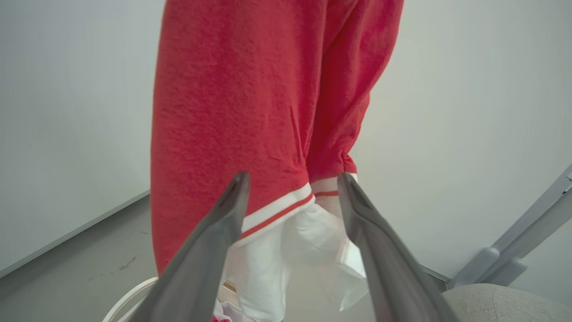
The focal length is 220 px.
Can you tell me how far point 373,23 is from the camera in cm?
14.4

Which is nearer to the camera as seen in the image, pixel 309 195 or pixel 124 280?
pixel 309 195

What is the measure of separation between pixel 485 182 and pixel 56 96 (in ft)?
3.035

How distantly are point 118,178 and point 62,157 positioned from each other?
0.145 metres

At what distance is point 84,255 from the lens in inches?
21.87

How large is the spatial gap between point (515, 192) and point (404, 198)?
23.6 cm

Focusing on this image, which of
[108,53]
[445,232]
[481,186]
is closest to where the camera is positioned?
[108,53]

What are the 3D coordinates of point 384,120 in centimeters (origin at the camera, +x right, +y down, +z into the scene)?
(24.7, -9.9, 54.2)

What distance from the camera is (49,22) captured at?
341mm

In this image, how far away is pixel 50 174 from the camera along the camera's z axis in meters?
0.430

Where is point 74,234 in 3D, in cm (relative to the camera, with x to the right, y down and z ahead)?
(-52.2, 18.1, 52.0)

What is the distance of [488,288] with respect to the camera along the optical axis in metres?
0.337

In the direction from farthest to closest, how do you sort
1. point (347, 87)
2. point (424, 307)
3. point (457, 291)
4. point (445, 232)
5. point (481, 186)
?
point (445, 232)
point (481, 186)
point (457, 291)
point (347, 87)
point (424, 307)

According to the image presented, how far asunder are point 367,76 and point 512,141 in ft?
1.686

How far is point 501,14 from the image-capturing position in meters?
0.371

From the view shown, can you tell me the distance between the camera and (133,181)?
24.33 inches

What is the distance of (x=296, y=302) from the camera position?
568 millimetres

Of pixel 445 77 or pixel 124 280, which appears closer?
pixel 445 77

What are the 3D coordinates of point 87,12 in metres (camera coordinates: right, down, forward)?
(-0.365, -0.274, 0.381)

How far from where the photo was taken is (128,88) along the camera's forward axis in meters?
0.503

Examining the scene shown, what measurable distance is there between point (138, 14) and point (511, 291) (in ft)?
2.838

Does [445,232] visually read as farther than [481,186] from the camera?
Yes

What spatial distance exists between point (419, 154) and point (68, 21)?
30.45 inches
